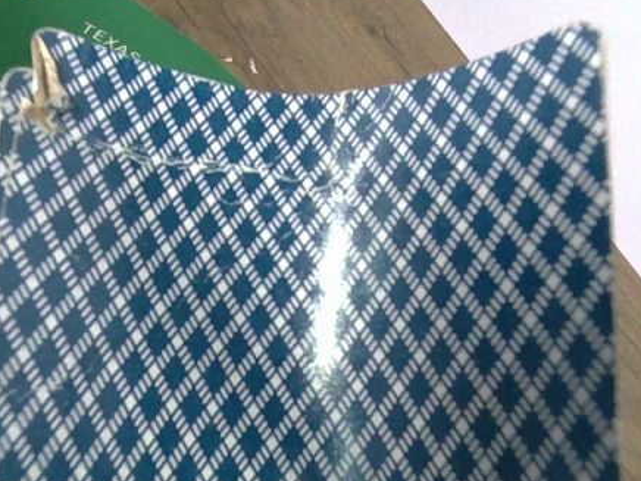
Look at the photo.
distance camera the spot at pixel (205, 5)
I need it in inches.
18.1
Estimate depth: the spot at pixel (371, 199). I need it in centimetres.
6.2
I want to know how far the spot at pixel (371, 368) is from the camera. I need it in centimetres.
5.6
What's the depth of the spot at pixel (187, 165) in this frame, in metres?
0.060
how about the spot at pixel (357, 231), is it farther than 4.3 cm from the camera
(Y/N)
Y
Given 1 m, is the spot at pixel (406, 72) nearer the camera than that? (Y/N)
Y
